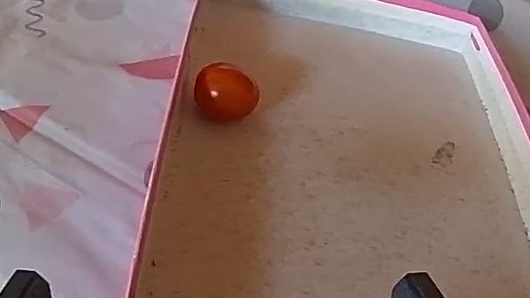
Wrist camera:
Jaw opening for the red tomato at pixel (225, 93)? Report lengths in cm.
3.0 centimeters

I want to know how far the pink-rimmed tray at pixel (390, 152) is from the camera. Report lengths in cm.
26.6 centimeters

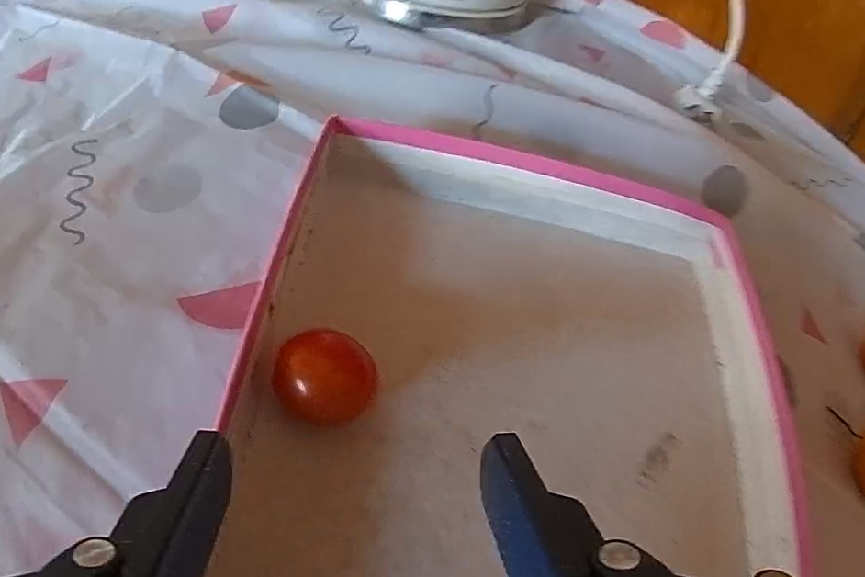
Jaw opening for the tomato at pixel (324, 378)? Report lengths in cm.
3.0 centimeters

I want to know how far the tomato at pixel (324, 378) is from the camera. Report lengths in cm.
15.8 centimeters

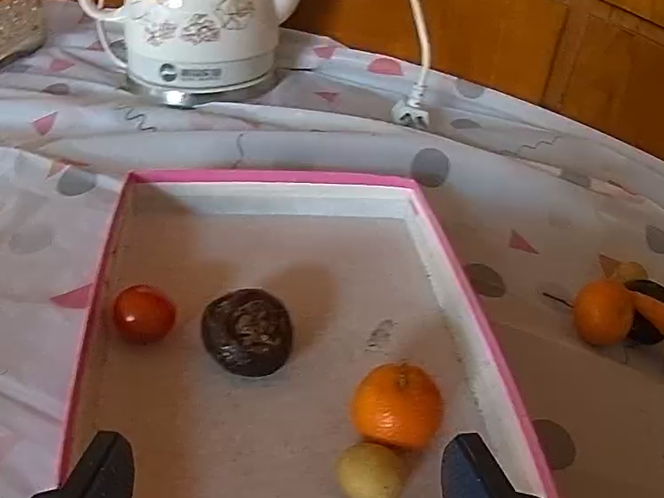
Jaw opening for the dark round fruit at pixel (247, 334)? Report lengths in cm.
4.2 centimeters

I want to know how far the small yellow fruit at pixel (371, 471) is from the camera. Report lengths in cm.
20.4 centimeters

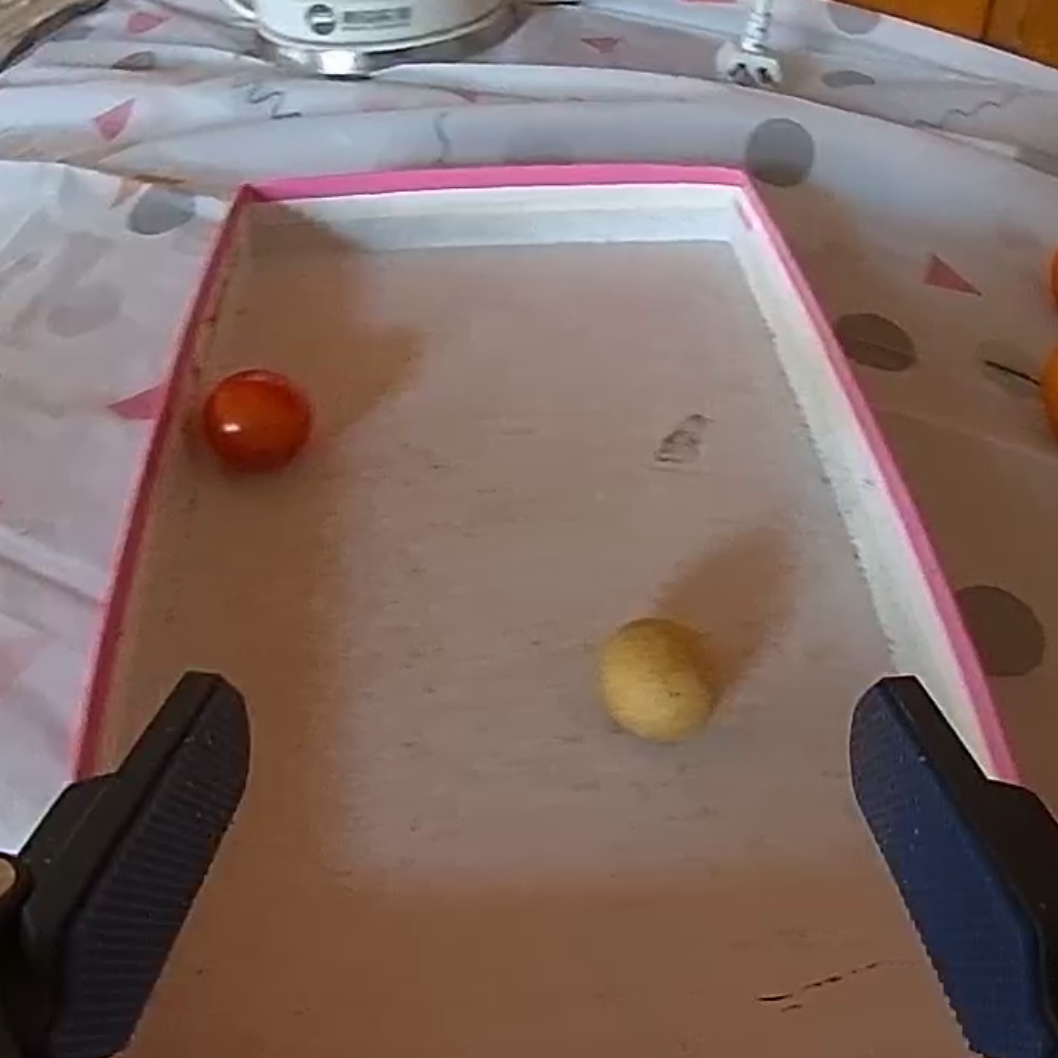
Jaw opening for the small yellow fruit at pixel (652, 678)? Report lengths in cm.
2.3 centimeters

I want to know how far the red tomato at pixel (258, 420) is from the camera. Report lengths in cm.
25.1 centimeters

